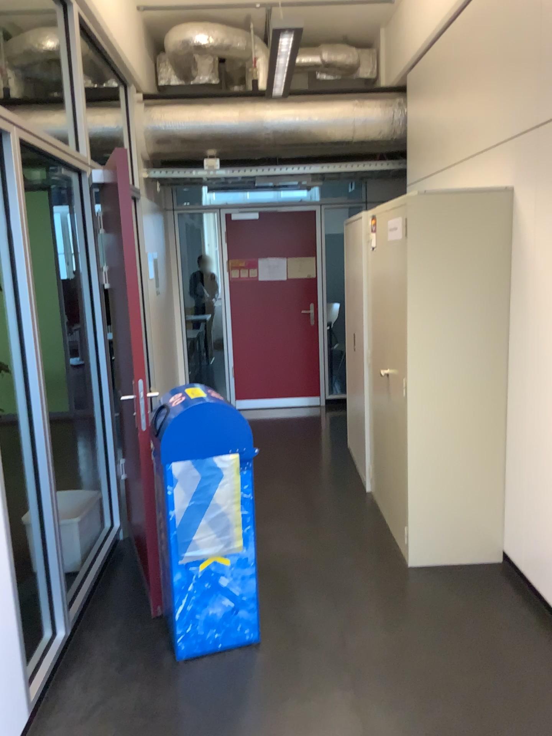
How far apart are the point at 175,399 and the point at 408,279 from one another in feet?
4.12

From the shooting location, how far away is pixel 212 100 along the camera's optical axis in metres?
4.59

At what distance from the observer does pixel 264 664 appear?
7.97 feet

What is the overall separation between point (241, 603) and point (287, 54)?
280cm

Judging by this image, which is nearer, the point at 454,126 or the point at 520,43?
the point at 520,43

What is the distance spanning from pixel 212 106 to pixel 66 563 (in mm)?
3514

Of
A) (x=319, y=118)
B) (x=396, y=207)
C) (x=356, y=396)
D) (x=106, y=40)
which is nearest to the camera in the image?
(x=396, y=207)

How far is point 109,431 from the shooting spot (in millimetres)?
3510

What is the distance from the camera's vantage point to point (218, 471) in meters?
2.44

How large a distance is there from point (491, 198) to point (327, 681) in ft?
7.41

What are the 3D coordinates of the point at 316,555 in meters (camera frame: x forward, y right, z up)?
(3.28, 0.22, -1.06)

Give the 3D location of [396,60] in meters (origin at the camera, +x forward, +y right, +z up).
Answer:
(4.82, 0.97, 2.38)

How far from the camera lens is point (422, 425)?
307 cm

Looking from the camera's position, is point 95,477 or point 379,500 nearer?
point 95,477

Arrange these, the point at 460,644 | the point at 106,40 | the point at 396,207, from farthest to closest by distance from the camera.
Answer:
the point at 106,40, the point at 396,207, the point at 460,644

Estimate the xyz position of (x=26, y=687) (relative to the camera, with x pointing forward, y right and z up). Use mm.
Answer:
(2160, -888, -1167)

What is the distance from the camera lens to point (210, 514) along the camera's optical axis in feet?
8.07

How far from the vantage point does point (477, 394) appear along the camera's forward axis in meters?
3.08

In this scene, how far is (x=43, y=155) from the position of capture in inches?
99.9

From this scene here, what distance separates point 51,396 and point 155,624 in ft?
4.29

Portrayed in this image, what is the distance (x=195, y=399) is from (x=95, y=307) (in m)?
1.26

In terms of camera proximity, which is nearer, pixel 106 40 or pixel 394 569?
pixel 394 569

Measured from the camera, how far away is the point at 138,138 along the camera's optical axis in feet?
15.8
